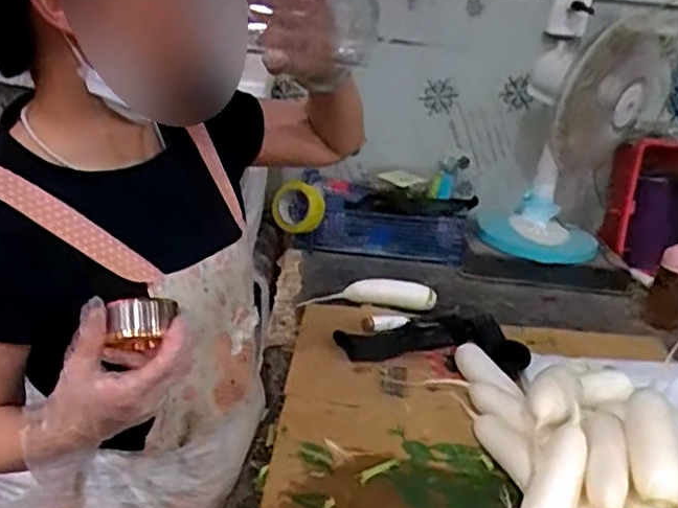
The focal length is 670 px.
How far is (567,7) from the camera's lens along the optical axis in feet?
5.096

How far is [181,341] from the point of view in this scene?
55.3 centimetres

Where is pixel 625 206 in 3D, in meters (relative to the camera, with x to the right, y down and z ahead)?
(0.679, -0.111, 1.630)

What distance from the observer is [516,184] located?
179.2 centimetres

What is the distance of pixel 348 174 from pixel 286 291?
526 mm

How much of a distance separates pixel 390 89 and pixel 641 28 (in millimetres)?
527

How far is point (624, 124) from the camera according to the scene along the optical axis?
1.450 m

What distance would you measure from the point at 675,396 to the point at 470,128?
0.924 metres

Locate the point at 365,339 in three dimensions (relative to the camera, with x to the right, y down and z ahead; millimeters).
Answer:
(46, 150, 1172)

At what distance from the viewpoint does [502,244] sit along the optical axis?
152.7 cm

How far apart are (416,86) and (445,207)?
31.5 cm

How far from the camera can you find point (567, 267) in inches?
59.42

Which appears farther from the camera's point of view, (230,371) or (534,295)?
(534,295)

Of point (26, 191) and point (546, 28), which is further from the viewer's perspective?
point (546, 28)

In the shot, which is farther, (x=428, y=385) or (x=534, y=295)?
(x=534, y=295)

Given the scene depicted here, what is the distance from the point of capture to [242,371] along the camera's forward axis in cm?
81.9

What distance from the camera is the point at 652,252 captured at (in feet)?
5.522

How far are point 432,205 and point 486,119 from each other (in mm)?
338

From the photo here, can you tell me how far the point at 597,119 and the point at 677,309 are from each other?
430 millimetres

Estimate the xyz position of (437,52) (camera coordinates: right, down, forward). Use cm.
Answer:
(22.3, -45.4, 156.1)

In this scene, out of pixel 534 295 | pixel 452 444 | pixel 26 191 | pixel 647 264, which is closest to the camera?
pixel 26 191

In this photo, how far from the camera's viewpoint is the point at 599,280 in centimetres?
150.9

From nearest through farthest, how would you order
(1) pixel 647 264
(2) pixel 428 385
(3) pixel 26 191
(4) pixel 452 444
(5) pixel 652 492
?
(3) pixel 26 191 → (5) pixel 652 492 → (4) pixel 452 444 → (2) pixel 428 385 → (1) pixel 647 264
